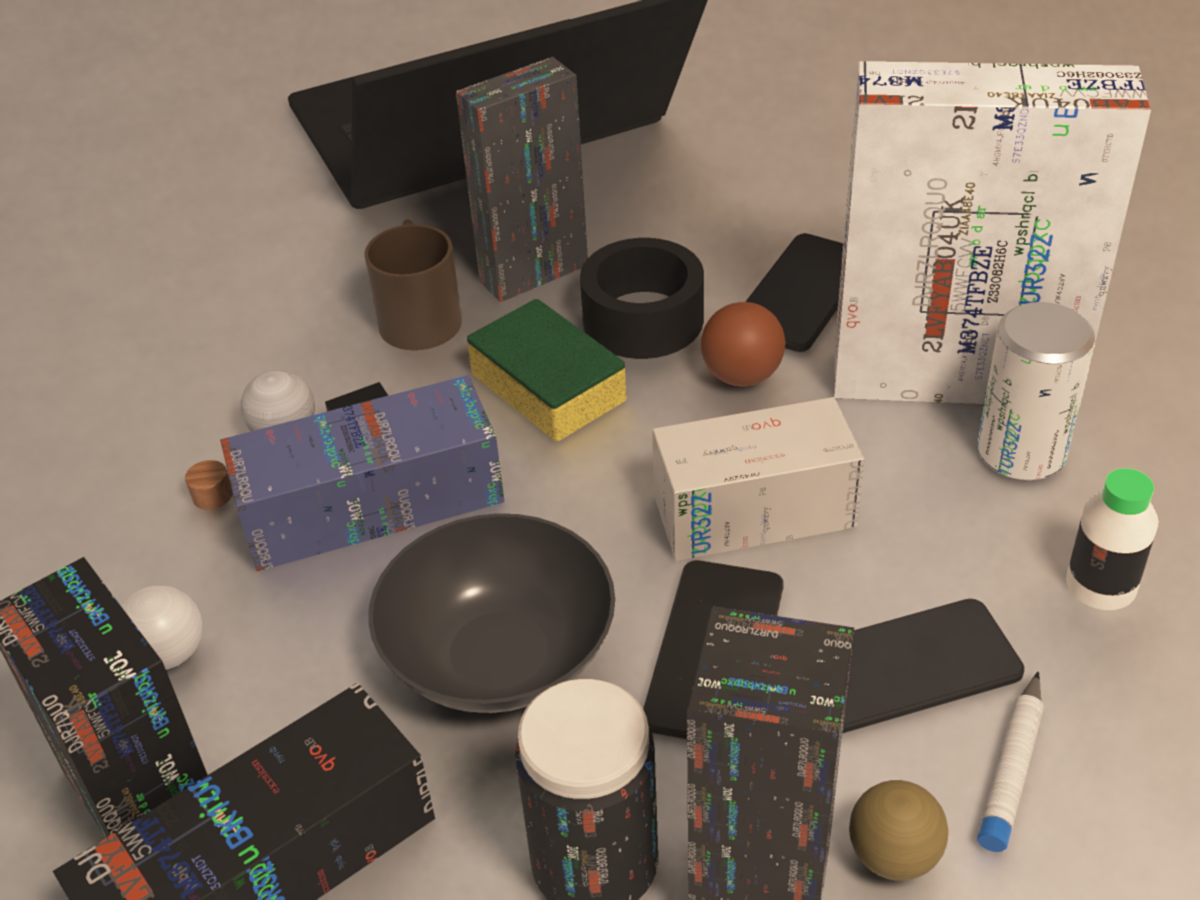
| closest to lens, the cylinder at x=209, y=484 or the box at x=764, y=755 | the box |
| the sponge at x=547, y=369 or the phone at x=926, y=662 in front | the phone |
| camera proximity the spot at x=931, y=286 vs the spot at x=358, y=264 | the spot at x=931, y=286 |
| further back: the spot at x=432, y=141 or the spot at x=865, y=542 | the spot at x=432, y=141 |
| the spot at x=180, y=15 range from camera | 66.8 inches |
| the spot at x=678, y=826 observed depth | 35.8 inches |
